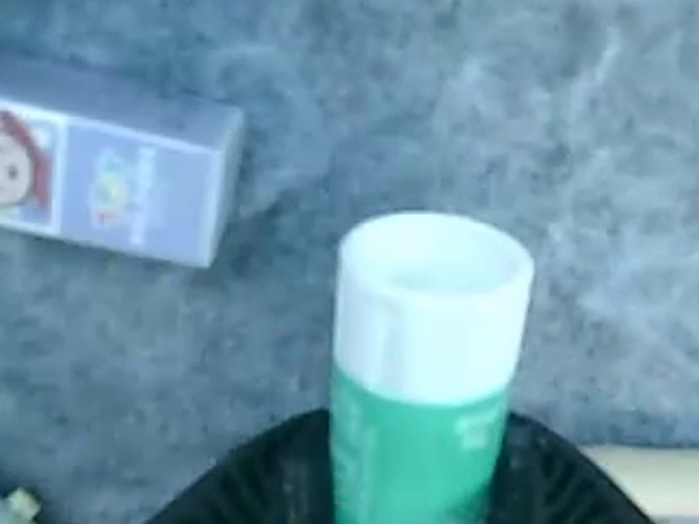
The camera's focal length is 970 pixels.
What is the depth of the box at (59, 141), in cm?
11.5
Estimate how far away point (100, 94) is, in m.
0.116
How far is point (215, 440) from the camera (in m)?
0.149
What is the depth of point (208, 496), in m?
0.107
